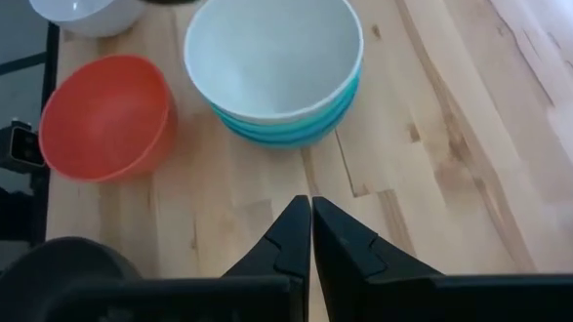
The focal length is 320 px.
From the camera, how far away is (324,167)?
1.159 feet

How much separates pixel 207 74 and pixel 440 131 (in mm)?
252

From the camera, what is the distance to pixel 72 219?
37.9 cm

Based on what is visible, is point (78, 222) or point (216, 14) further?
point (78, 222)

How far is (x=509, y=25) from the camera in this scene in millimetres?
373

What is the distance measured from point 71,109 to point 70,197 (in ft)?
0.355

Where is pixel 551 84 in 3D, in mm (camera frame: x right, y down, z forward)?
(291, -84, 344)

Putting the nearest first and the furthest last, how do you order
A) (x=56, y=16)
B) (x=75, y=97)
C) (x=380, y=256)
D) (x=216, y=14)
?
(x=380, y=256) < (x=216, y=14) < (x=75, y=97) < (x=56, y=16)

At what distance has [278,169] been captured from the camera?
36.0 centimetres

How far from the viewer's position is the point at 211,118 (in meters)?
0.394

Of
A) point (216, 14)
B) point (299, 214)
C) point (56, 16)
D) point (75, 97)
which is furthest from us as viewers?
point (56, 16)

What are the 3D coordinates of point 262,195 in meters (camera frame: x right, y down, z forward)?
(-0.027, 0.038, 0.354)

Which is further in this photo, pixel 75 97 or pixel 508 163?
pixel 75 97

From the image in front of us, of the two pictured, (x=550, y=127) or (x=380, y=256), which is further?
(x=550, y=127)

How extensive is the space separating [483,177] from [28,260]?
0.451m

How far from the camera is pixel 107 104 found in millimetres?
393

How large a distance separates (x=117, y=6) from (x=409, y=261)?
46.1 centimetres

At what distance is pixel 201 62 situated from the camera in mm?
276

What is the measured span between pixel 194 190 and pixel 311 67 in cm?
19.0

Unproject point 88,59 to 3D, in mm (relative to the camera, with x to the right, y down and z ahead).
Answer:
(-289, -149, 458)

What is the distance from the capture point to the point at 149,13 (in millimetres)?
467

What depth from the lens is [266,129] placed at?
0.865 feet

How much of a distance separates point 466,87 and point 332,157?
17.3 centimetres
